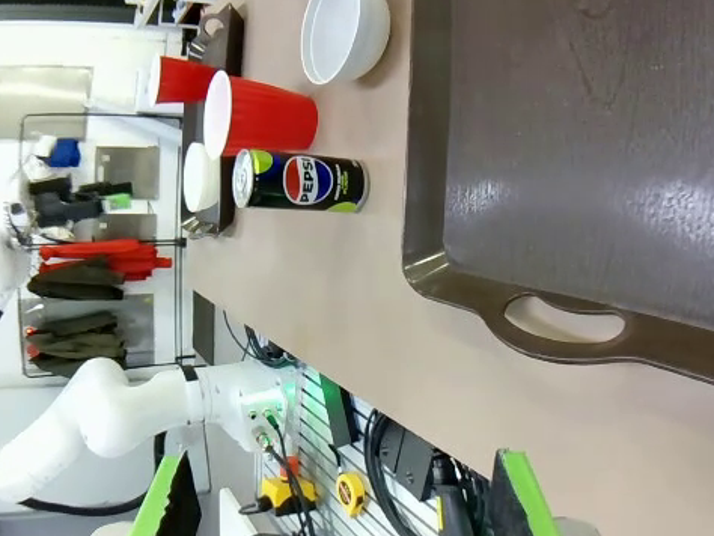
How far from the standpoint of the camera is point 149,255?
161.13 inches

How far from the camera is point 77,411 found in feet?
2.709

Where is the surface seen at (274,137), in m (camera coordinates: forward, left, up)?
(0.562, 0.085, 0.138)

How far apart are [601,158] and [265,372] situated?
33.21 inches

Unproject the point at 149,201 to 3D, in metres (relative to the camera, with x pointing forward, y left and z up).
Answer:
(3.998, 1.589, 0.536)

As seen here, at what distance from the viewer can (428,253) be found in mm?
407

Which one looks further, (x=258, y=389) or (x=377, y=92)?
(x=258, y=389)

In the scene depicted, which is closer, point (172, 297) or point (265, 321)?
point (265, 321)

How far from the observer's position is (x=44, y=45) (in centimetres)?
329.5

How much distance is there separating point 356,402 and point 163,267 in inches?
148.97

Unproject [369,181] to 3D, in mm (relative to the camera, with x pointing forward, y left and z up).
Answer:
(503, -12, 80)

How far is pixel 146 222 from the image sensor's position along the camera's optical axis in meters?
4.032

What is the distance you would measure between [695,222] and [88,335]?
4416mm

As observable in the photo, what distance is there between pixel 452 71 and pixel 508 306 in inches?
7.12

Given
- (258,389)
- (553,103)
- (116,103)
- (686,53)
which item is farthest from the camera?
(116,103)

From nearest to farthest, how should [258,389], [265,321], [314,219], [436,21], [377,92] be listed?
[436,21] < [377,92] < [314,219] < [265,321] < [258,389]

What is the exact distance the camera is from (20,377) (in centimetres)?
374.2

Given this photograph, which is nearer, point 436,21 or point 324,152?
point 436,21

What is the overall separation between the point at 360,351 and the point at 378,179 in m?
0.163

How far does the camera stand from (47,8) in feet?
10.477

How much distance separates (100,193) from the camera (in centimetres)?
80.3

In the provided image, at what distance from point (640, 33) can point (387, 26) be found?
242 millimetres

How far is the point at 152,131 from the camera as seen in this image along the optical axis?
3.871 m
